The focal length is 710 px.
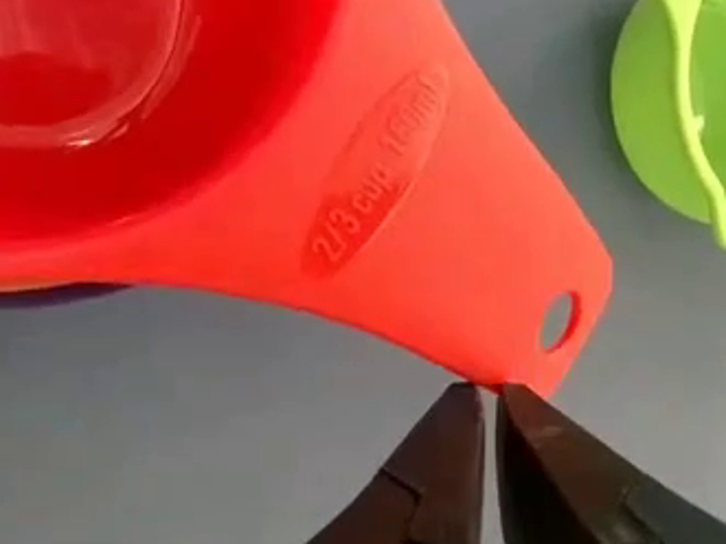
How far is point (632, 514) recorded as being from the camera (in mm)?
63

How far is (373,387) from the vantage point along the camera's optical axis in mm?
153

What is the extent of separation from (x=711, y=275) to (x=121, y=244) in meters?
0.15

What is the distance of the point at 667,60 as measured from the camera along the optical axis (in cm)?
12.9

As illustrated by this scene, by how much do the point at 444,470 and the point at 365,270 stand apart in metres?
0.03

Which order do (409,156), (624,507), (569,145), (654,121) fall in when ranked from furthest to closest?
1. (569,145)
2. (654,121)
3. (409,156)
4. (624,507)

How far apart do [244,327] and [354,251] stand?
61 mm

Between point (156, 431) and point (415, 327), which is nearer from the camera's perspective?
point (415, 327)

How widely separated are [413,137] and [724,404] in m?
0.13

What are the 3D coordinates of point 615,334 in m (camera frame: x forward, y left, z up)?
(0.167, -0.061, -0.015)

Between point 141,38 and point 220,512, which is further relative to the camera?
point 220,512

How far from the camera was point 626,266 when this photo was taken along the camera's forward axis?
16.6 centimetres

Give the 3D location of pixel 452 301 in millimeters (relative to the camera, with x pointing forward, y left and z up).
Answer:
(101, -13, -4)

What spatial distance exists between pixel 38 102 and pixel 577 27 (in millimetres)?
110

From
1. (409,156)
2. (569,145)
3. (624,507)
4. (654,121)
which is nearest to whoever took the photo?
(624,507)

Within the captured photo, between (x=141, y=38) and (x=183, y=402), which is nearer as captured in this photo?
(x=141, y=38)

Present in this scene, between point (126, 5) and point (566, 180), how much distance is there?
0.319ft

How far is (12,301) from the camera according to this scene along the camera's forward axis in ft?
0.44

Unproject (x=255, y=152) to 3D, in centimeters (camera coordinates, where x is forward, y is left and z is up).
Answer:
(8.1, 1.2, 1.3)

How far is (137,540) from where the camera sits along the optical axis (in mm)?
144

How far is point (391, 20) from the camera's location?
0.274ft

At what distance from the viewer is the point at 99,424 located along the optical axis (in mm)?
141

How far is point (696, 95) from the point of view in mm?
161
